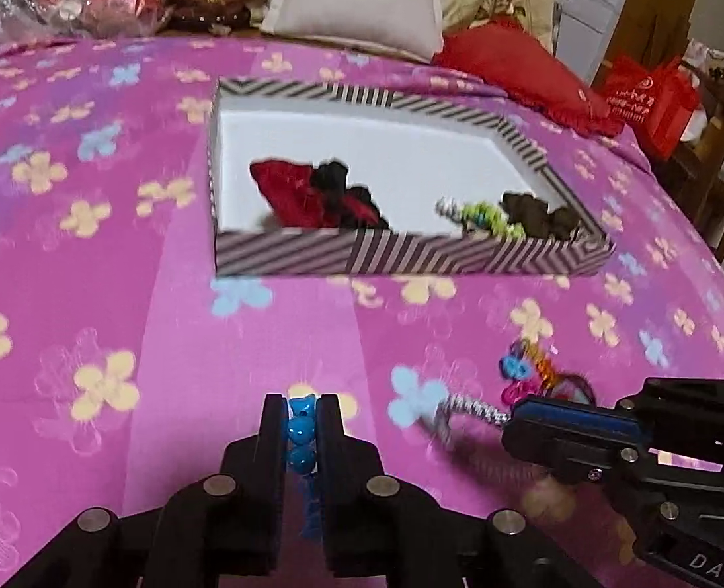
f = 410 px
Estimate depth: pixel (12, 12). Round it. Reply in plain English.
The distance from the camera to pixel (12, 12) comes out to 39 cm.

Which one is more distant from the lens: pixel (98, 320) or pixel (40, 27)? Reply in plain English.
Between pixel (98, 320) and pixel (40, 27), the greater distance from the camera belongs to pixel (40, 27).

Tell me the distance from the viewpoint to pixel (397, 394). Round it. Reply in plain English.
In this image, the depth of pixel (397, 394) is roughly 21 cm.

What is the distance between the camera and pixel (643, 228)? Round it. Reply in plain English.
The range from the camera to pixel (643, 228) is 46 cm.

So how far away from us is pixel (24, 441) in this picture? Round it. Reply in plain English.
Along the camera's viewing axis, pixel (24, 441) is 13 cm out.

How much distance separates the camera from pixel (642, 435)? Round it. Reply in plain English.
Pixel (642, 435) has a depth from the camera of 12 cm.

